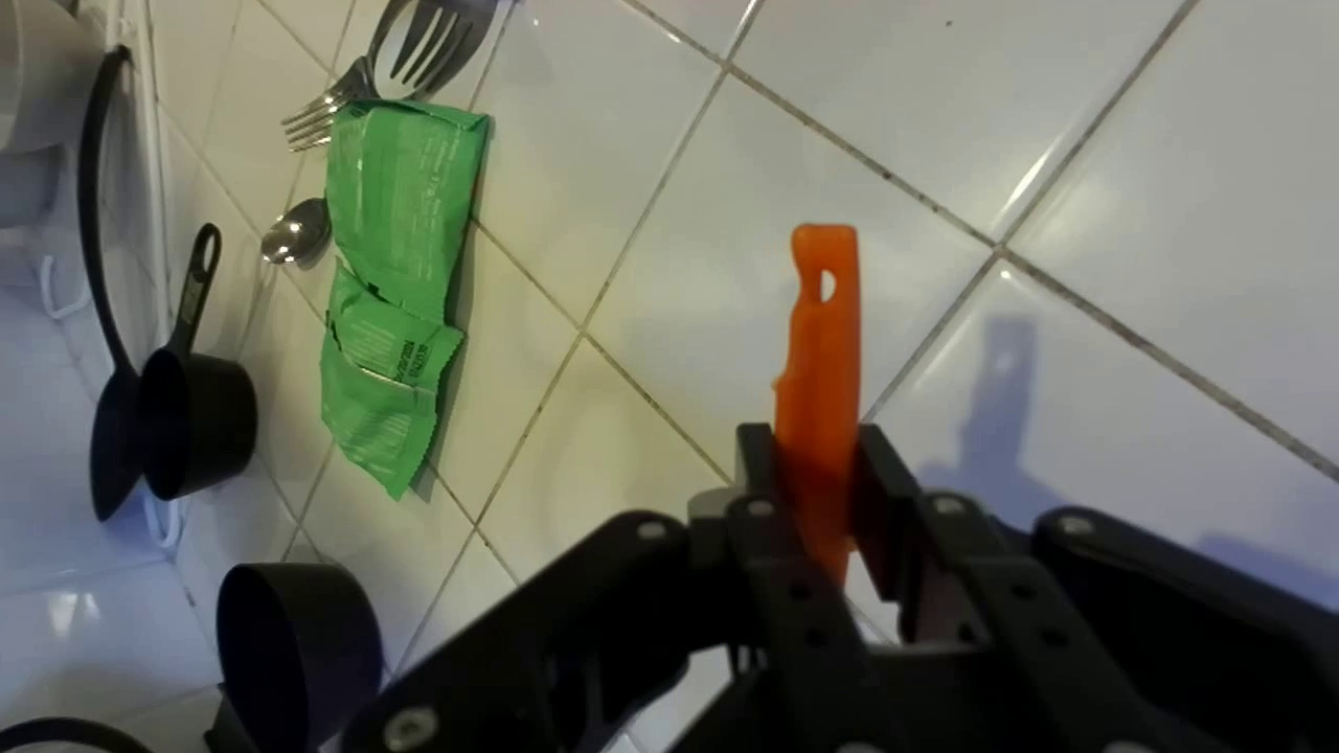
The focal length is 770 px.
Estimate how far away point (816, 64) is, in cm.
24.1
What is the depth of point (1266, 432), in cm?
17.9
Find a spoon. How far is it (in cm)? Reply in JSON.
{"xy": [295, 238], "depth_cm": 40.3}
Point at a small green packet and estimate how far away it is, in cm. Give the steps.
Location: (406, 144)
Endpoints: (374, 288), (416, 103)
Span in the image = √((416 − 374)² + (288 − 103)²) = 190 px
Physical span ≈ 8.7 cm
Distance = focal length × physical span / span in the image = 770 × 8.7 / 190 = 35.3 cm
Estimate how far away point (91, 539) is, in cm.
52.5
